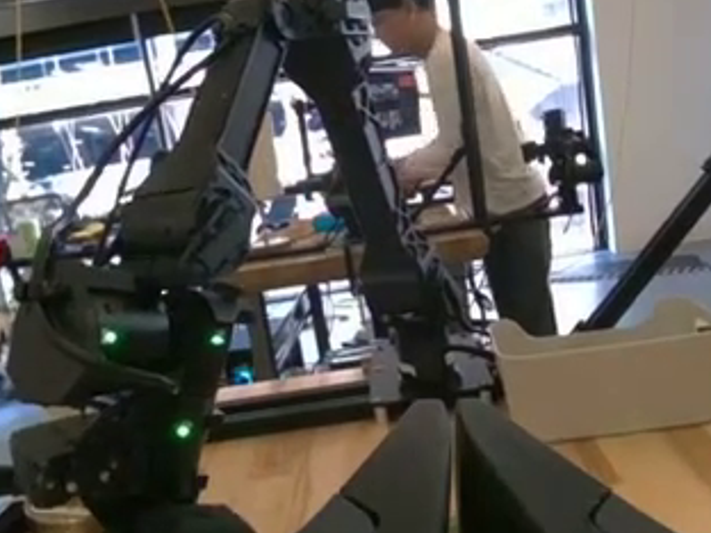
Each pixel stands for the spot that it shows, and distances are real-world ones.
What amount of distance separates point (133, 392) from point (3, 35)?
4608 mm

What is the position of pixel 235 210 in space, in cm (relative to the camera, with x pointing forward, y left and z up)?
(47.3, 7.5, 3.5)

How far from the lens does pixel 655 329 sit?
708mm

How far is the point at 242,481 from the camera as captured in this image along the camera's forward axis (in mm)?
658

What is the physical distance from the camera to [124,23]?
4380 millimetres

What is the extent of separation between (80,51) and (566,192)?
10.630 feet

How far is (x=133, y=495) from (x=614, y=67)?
3774mm

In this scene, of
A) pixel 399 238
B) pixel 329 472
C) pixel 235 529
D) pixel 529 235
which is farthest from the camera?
pixel 529 235

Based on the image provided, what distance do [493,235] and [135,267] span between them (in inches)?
67.93

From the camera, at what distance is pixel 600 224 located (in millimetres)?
3778

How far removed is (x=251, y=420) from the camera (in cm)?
77.4

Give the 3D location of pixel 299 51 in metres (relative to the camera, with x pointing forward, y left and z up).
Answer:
(0.622, 0.045, 0.176)

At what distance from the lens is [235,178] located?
48.8cm

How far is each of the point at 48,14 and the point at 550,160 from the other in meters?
3.34

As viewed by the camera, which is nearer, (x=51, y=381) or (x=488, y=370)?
(x=51, y=381)

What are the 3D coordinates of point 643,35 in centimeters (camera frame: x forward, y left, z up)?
(368.9, -144.0, 115.1)

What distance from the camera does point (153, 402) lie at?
0.43 m

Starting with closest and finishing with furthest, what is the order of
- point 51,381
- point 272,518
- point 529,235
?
point 51,381 < point 272,518 < point 529,235

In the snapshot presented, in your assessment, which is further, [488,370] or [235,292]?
[488,370]

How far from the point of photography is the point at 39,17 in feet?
14.35

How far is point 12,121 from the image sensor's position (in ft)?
14.48

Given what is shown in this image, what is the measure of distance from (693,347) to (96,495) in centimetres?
46.4

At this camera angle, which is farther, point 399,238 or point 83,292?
point 399,238
